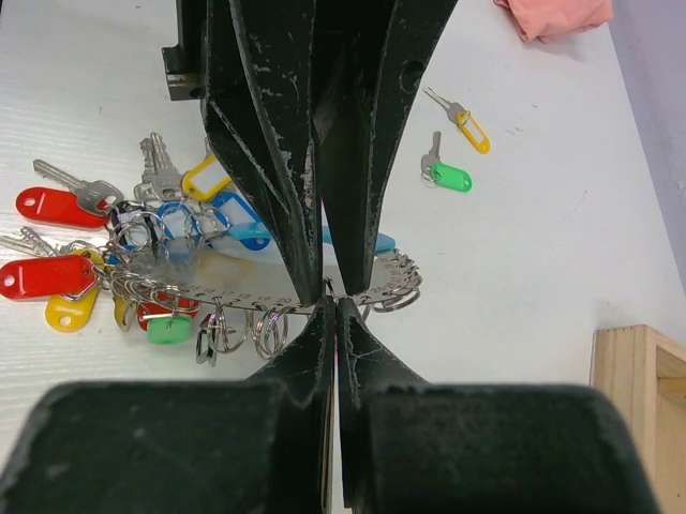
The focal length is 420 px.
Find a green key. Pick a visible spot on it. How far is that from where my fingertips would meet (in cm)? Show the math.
Where the fingertips would meet: pixel (337, 305), depth ≈ 14.9 cm
Green key: pixel (165, 331), depth ≈ 22.8 cm
Forward = object depth − fingertip depth = 22.8 − 14.9 = 7.9 cm
Right of the fingertips ≈ -9.5 cm
Down from the fingertips ≈ 2.3 cm
Total distance = √(forward² + right² + down²) = √(7.9² + (-9.5)² + 2.3²) = 12.6 cm
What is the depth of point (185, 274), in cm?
21.7
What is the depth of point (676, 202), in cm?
54.2
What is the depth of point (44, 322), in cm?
23.3
